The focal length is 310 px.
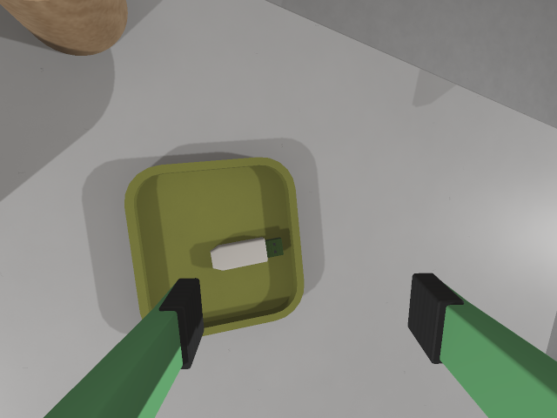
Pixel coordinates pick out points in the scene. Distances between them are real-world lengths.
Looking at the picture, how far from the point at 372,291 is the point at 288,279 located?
0.236 ft

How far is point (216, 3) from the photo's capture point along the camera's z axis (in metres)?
0.203

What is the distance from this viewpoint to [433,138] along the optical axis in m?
0.251

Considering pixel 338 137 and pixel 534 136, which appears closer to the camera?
pixel 338 137

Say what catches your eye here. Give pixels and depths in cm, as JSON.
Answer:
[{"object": "plug", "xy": [245, 252], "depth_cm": 20.8}, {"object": "tray", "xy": [209, 219], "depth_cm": 20.8}]

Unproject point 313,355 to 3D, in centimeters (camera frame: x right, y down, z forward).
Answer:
(2.7, 11.2, 23.7)

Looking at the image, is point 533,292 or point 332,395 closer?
point 332,395

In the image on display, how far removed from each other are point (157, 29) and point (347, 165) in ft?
0.514

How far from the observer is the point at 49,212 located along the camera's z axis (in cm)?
18.7

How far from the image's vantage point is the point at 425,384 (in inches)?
10.45

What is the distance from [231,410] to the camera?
22.4cm

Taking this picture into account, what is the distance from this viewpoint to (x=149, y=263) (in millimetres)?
200

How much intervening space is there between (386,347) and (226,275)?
0.483 feet

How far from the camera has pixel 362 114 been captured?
0.234m

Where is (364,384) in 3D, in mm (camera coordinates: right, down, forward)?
(69, 142, 250)

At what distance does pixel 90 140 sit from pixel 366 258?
0.684 feet

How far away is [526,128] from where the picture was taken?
0.274m

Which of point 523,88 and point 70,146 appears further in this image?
point 523,88
